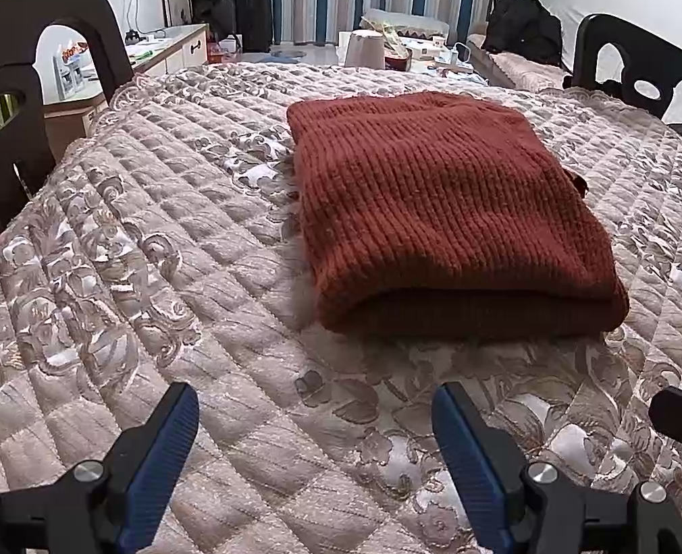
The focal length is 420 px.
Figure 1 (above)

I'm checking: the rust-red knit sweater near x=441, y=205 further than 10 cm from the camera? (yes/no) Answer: Yes.
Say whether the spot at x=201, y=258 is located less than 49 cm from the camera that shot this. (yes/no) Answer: Yes.
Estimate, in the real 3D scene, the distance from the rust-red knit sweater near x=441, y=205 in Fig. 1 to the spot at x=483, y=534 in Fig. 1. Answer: 14 cm.
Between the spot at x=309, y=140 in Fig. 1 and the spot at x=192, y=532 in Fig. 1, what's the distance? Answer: 21 cm.
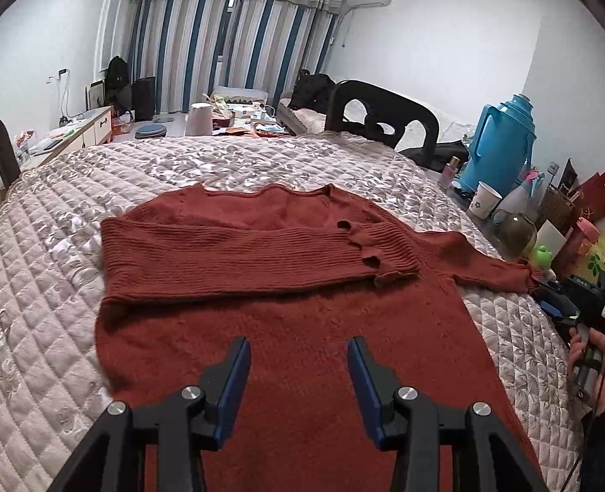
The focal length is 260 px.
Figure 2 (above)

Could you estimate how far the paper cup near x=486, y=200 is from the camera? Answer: 51 cm.
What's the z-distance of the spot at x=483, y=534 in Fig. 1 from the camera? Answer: 7 cm.
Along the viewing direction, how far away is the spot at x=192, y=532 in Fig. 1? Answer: 12 cm.
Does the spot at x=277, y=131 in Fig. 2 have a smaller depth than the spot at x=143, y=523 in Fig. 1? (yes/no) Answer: No.
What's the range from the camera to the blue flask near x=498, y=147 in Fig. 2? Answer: 51 cm.
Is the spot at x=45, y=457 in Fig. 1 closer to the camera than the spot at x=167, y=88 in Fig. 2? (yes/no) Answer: Yes.
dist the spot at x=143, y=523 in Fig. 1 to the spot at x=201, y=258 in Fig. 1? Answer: 17 cm.
